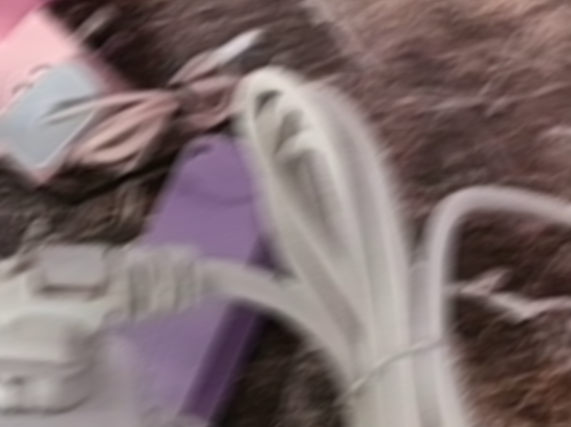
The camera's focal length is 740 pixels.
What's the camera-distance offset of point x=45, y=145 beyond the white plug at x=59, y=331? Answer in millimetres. approximately 138 millimetres
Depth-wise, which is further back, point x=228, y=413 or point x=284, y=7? point x=284, y=7
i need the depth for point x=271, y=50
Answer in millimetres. approximately 347 millimetres
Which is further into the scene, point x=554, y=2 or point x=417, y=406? point x=554, y=2
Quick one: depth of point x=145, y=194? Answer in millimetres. approximately 344 millimetres
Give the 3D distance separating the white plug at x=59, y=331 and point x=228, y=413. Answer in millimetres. approximately 168 millimetres
